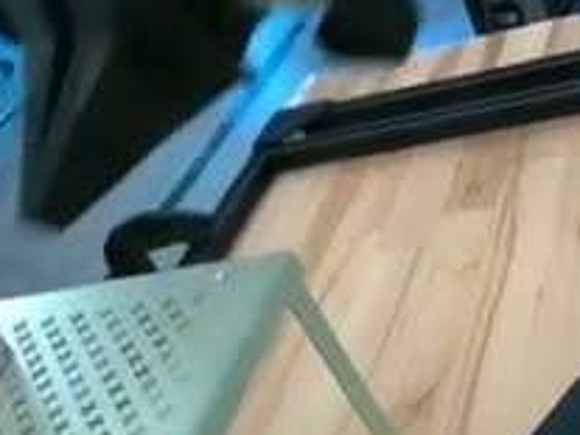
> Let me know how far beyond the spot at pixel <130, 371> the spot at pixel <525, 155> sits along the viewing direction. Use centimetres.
31.2cm.
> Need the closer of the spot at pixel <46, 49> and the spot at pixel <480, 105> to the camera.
The spot at pixel <46, 49>.
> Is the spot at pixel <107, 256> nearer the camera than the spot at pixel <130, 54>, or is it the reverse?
The spot at pixel <130, 54>.
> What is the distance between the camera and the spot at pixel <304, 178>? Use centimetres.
83.0cm.
